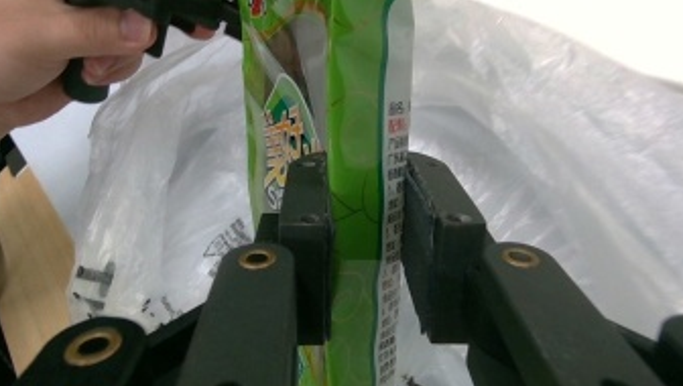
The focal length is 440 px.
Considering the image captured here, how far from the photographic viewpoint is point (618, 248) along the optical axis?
174 mm

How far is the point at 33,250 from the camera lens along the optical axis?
0.375 m

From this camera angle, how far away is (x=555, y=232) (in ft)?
0.610

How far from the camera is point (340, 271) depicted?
0.088m

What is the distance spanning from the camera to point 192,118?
0.329 meters

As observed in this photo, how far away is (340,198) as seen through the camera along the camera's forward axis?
0.085 metres

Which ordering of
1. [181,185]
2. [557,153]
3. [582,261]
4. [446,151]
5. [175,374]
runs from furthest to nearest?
[181,185], [446,151], [557,153], [582,261], [175,374]

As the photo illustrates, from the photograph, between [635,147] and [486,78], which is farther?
[486,78]

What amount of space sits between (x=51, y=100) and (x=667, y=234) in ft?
0.983

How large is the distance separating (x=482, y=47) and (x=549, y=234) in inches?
4.63

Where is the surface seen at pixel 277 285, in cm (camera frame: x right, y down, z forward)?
(-0.9, 1.4, 6.5)

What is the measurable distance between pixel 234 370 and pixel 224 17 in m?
0.175

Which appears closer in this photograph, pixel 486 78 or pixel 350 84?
pixel 350 84

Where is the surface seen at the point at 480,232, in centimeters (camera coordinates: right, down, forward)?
(2.3, 0.7, 7.5)

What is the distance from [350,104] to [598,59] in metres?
0.186

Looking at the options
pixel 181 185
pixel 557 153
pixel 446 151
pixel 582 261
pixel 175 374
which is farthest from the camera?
pixel 181 185

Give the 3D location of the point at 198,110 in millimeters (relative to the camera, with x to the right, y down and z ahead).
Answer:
(-108, -62, 330)

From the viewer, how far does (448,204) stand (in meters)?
0.079

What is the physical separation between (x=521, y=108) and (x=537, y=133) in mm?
17

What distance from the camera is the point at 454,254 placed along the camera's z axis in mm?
76

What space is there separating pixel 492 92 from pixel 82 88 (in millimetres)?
221

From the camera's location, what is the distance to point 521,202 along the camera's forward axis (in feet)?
0.652

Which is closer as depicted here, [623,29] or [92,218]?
[623,29]
